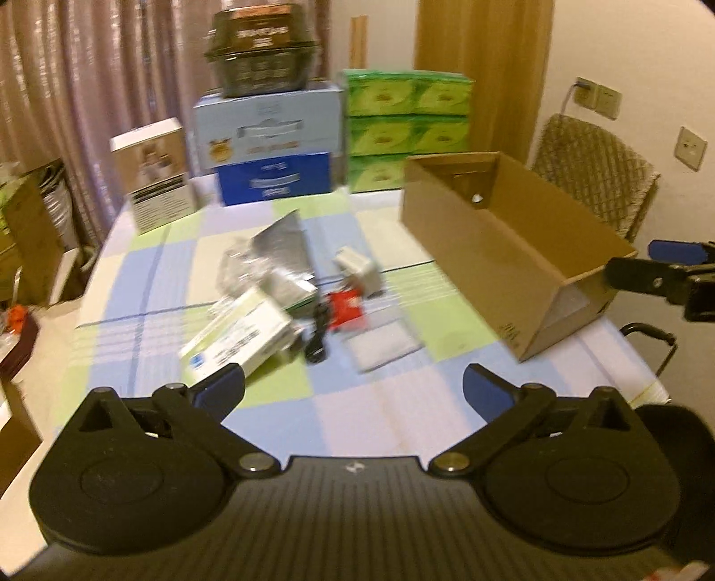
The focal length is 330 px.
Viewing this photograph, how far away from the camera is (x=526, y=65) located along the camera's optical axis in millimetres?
771

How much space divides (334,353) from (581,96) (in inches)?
40.07

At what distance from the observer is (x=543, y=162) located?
0.878 m

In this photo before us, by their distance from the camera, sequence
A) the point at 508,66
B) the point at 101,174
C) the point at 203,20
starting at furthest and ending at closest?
the point at 101,174
the point at 203,20
the point at 508,66

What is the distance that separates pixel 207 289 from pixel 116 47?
1.374 metres

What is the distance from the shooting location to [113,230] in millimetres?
553

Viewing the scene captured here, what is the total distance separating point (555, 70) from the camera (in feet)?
2.510

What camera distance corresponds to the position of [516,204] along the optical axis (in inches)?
22.01

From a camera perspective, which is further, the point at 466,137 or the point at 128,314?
the point at 466,137

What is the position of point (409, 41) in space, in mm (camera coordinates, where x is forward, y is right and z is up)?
(688, 139, 633)

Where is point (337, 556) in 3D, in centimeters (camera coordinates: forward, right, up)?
(3.8, -0.3, -4.0)

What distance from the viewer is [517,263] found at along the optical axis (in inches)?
13.06

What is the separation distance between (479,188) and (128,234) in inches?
27.36

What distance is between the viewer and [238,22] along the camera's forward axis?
0.397m

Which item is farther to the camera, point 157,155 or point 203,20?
point 203,20

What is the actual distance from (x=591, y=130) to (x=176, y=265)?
106.0cm

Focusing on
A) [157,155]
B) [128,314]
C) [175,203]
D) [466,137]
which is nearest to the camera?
[128,314]

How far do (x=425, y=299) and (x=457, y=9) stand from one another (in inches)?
30.29

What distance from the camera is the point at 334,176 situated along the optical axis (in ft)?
2.220

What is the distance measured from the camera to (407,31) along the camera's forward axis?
0.675m

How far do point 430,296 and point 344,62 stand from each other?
3.610 ft

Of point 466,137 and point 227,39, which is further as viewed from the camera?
point 466,137

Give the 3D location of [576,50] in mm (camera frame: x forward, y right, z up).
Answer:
(652, 673, 718)
